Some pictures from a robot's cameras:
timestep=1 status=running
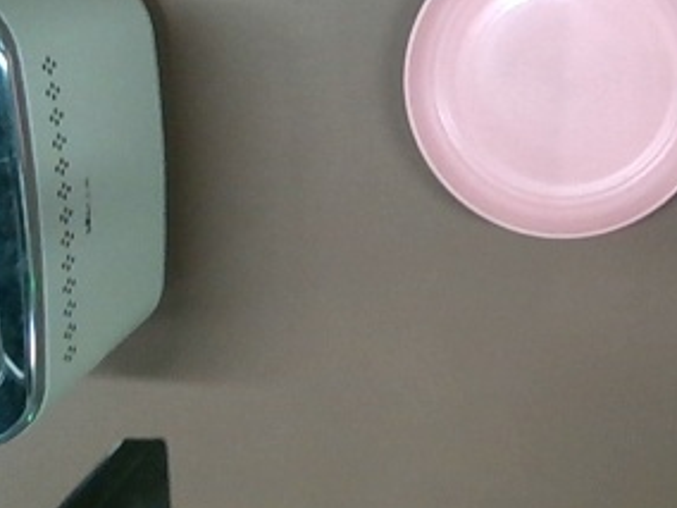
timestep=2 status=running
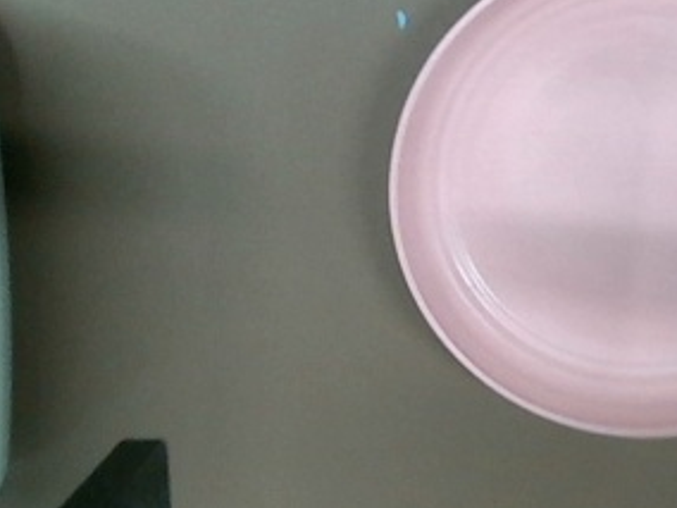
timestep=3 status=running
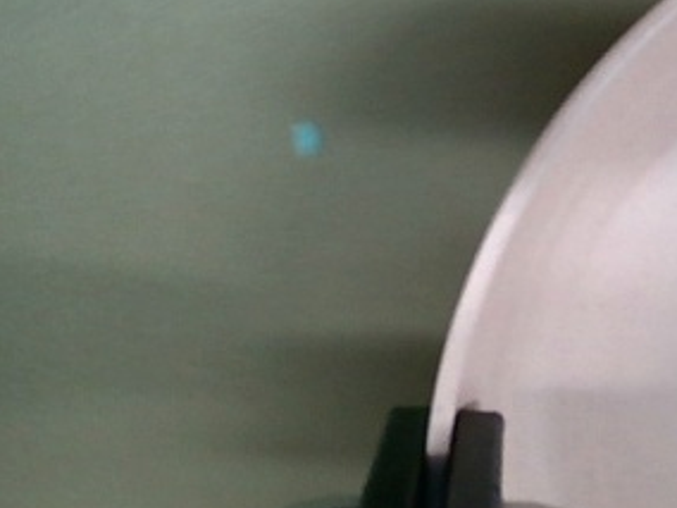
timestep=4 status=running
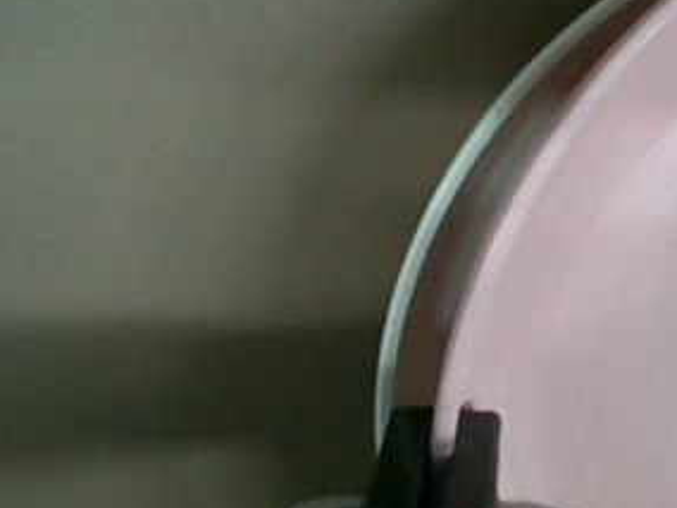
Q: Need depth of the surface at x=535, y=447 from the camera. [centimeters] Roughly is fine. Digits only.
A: 18
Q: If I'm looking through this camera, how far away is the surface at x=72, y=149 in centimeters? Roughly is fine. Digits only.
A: 18
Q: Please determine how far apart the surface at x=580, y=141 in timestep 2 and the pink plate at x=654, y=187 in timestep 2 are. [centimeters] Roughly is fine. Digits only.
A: 4
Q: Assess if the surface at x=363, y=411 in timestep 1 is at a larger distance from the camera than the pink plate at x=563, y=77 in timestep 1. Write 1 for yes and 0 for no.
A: 1
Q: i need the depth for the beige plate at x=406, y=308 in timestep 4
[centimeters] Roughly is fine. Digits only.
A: 17
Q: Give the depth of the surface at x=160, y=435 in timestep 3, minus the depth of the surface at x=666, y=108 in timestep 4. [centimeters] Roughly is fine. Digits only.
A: 7
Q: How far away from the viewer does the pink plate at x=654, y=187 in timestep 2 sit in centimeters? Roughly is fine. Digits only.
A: 36
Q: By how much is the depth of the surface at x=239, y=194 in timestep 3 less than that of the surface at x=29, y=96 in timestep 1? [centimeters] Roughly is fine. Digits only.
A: 27
